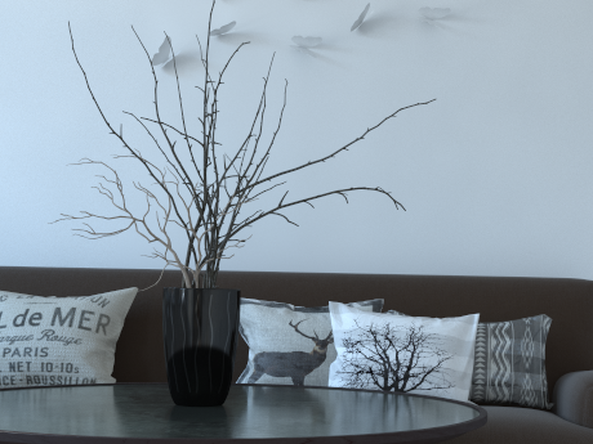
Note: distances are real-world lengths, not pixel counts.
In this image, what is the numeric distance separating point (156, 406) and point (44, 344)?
99cm

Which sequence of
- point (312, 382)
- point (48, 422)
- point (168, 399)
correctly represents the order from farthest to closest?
point (312, 382) → point (168, 399) → point (48, 422)

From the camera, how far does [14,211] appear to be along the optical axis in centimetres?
406

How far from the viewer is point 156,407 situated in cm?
259

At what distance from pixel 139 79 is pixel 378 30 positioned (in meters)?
0.85

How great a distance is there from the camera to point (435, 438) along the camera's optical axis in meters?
2.25

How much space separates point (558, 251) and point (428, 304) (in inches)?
21.5

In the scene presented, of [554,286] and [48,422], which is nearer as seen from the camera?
[48,422]

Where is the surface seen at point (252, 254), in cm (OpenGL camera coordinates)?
(-15, -11, -396)

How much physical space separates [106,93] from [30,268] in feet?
2.21

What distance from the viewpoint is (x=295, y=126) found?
3974mm

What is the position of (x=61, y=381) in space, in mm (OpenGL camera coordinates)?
(-704, -481, -3477)

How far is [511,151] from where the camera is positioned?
12.8 ft

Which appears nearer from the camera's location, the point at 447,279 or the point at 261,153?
the point at 447,279

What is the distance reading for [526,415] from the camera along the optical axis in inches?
119

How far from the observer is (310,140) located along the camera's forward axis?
156 inches

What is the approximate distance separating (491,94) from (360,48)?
0.48 metres

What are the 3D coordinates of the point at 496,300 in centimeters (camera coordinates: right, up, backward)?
(64, -25, -361)

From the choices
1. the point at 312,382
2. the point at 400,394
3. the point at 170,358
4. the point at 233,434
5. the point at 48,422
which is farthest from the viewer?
the point at 312,382

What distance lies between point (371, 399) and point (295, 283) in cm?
90

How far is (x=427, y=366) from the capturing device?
3282 millimetres

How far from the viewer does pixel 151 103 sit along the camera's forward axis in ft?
13.2

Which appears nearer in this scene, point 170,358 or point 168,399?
point 170,358
